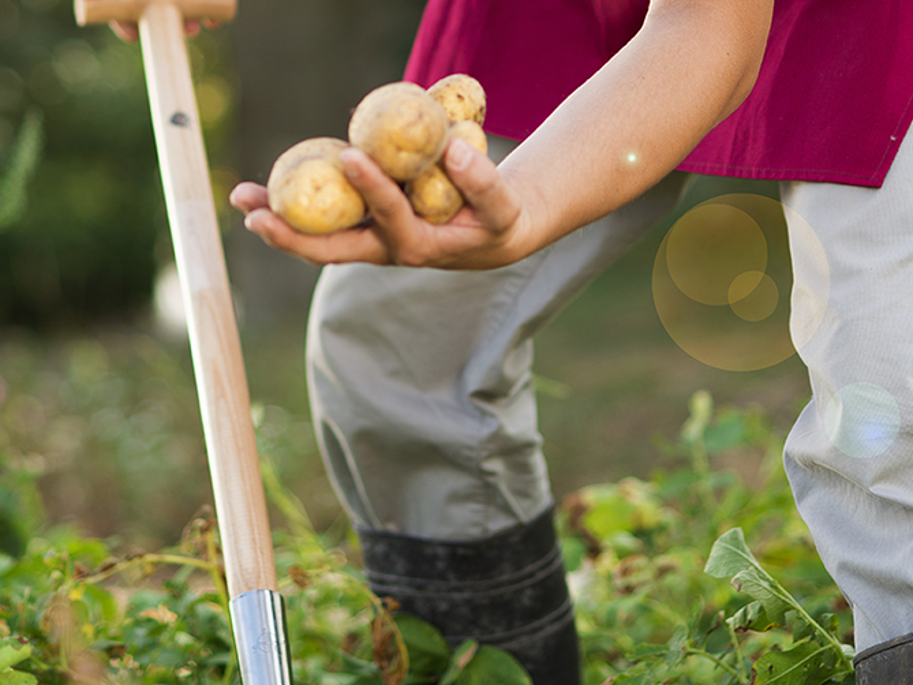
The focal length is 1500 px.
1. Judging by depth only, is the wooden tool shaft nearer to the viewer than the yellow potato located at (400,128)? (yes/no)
no
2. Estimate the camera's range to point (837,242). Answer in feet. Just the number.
3.4
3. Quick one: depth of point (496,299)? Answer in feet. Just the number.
4.3
